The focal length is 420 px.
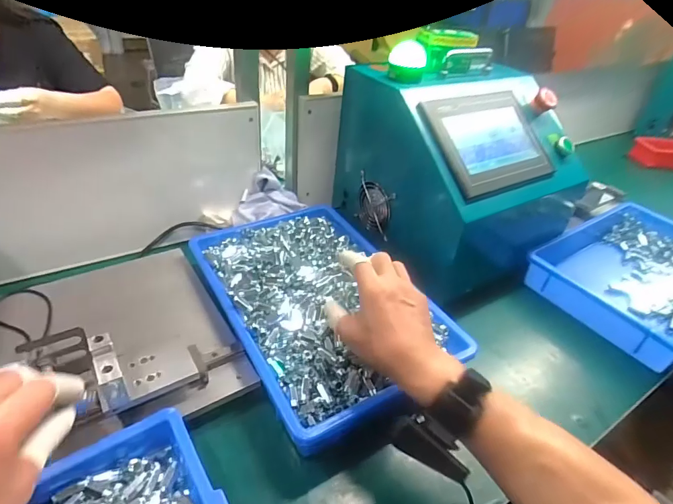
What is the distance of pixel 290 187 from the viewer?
0.776 m

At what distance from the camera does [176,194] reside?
0.650 m

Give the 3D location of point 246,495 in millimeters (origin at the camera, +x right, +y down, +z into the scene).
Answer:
(-88, 237, 405)

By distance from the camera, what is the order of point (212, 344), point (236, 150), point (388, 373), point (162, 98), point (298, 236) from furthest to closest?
point (162, 98) → point (236, 150) → point (298, 236) → point (212, 344) → point (388, 373)

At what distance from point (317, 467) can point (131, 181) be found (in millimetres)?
465

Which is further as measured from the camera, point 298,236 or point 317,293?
point 298,236

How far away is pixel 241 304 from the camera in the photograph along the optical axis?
51.4 centimetres

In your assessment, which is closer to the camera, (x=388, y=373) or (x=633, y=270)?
(x=388, y=373)

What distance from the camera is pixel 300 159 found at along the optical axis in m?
0.746

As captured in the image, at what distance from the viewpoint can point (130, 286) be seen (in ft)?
1.861

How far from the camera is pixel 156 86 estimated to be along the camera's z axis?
3.074ft

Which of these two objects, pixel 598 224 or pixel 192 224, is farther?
pixel 598 224

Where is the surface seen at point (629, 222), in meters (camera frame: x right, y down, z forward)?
(0.578, -0.058, 0.821)

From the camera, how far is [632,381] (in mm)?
603

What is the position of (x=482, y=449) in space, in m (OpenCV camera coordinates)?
(0.124, 0.169, 0.355)

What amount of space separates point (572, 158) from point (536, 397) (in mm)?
369

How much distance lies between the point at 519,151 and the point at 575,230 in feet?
0.775

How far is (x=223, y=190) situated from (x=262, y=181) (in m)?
0.068

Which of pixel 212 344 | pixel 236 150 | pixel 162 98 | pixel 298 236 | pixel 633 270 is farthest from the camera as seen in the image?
pixel 162 98

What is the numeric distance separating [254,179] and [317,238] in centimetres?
18.5

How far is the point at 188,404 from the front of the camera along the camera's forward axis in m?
0.446

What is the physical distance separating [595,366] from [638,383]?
0.189 ft

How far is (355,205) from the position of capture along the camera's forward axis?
719 mm
